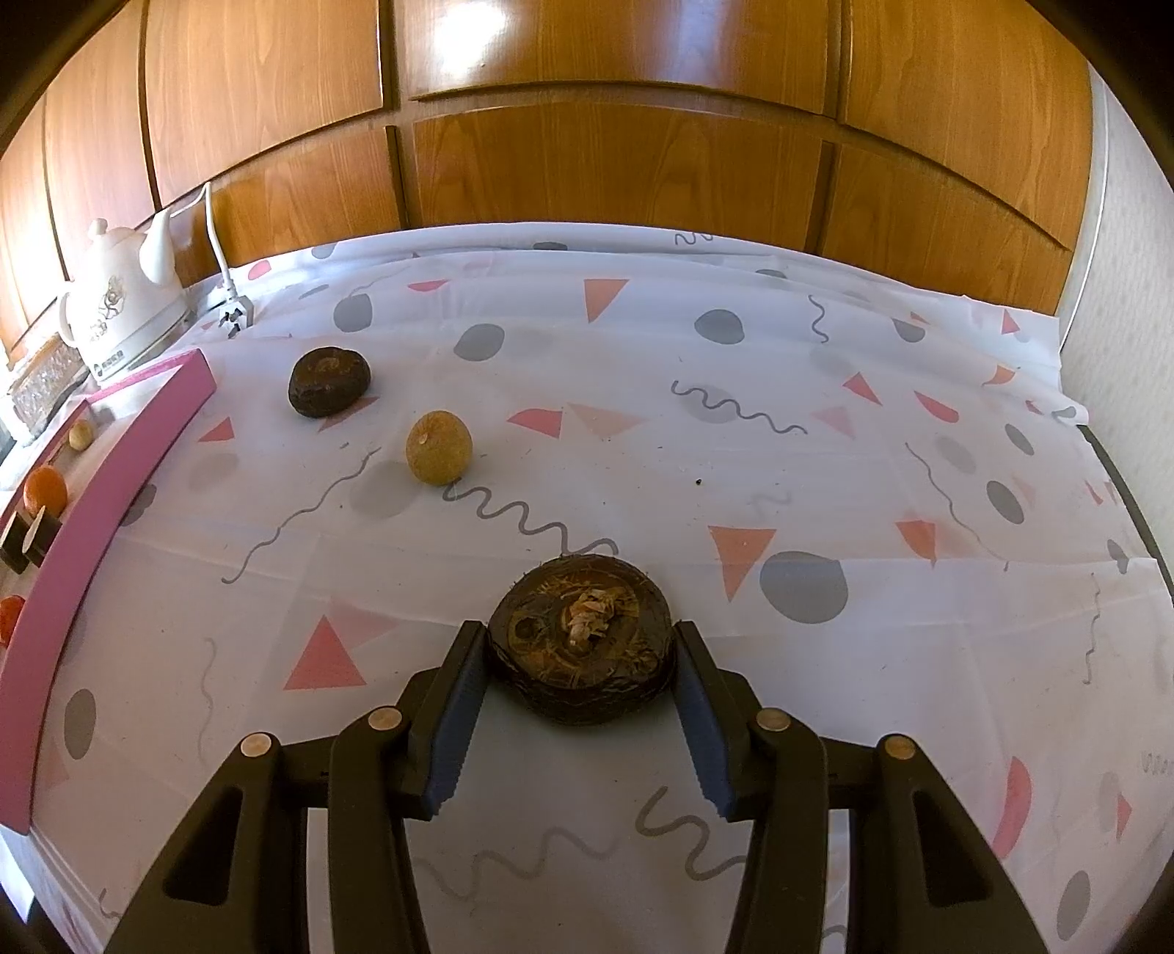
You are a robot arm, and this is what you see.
> Zoomed in at the bottom of this image and scrolling up, which of the small tan round fruit at [438, 448] or the dark round fruit at [601, 677] comes into view first?
the dark round fruit
> To focus on the dark round fruit at [601, 677] instead of the small tan round fruit at [438, 448], should a photographer set the lens nearer or farther?
nearer
